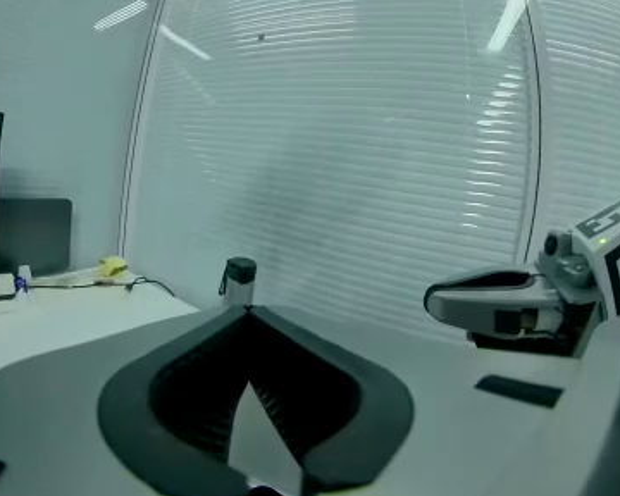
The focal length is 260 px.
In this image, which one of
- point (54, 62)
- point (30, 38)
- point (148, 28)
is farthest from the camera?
point (148, 28)

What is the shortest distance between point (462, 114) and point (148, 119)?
955mm

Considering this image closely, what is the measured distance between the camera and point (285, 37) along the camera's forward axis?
1.794 ft

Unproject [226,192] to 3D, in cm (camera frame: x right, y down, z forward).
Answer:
(-23.2, -15.2, 68.9)

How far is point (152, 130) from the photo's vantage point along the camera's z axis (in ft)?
2.389

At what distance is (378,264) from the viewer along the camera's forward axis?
2.031 feet

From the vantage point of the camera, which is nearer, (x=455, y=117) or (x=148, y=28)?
(x=455, y=117)

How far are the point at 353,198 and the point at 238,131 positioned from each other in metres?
0.361

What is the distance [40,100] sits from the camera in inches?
15.50

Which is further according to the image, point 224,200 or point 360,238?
point 224,200

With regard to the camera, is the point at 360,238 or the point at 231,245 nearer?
the point at 360,238

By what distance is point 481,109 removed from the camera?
48.3cm

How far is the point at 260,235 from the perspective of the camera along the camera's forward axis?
68.5cm

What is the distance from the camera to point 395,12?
46.7cm

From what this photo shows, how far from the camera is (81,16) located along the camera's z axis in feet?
1.226

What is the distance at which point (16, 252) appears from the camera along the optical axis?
44.2 centimetres

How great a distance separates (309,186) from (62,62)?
80.8 centimetres

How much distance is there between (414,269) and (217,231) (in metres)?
0.520

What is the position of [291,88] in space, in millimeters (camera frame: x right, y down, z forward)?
(-33, -399, 576)

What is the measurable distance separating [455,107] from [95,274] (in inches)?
43.44

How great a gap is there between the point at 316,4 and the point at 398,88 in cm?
33.2

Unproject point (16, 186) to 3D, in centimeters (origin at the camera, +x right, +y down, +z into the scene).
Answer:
(-78.8, -11.2, 42.2)

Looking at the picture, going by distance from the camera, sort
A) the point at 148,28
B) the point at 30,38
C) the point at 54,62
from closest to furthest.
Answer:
1. the point at 30,38
2. the point at 54,62
3. the point at 148,28
